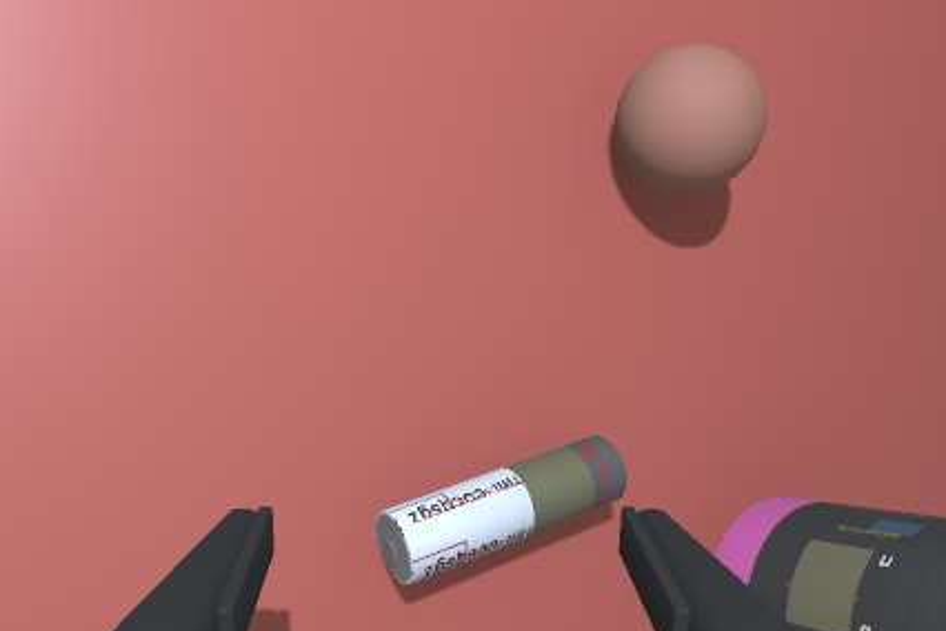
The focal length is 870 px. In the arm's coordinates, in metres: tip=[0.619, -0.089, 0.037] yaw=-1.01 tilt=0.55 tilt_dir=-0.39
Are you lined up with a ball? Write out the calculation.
Ball: pixel (691, 118)
Going straight down, the gripper lands at: (322, 492)
Error right in the image ≈ 0.086 m
Error up in the image ≈ 0.094 m
Image right, in the arm's axes = (cos(yaw), sin(yaw)) = (cos(-1.01), sin(-1.01)) = (0.532, -0.847)
Image up, in the arm's axes = (-sin(yaw), cos(yaw)) = (0.847, 0.532)
Move = error right · image right + error up · image up = 0.086 · (0.532, -0.847) + 0.094 · (0.847, 0.532) = (0.125, -0.023) m
New position = tip + move = (0.619, -0.089) + (0.125, -0.023) = (0.744, -0.112) m
Length of the move = √(0.125² + (-0.023)²) = 0.127 m
Lined up (within 0.02 m)? 0.127 ≥ 0.02, so no
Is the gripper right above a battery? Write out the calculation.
Battery: pixel (498, 507)
Going straight down, the gripper lands at: (322, 492)
Error right in the image ≈ 0.038 m
Error up in the image ≈ -0.004 m
Image right, in the arm's axes = (cos(yaw), sin(yaw)) = (cos(-1.01), sin(-1.01)) = (0.532, -0.847)
Image up, in the arm's axes = (-sin(yaw), cos(yaw)) = (0.847, 0.532)
Move = error right · image right + error up · image up = 0.038 · (0.532, -0.847) + (-0.004) · (0.847, 0.532) = (0.017, -0.034) m
New position = tip + move = (0.619, -0.089) + (0.017, -0.034) = (0.636, -0.123) m
Length of the move = √(0.017² + (-0.034)²) = 0.038 m
Lined up (within 0.02 m)? 0.038 ≥ 0.02, so no
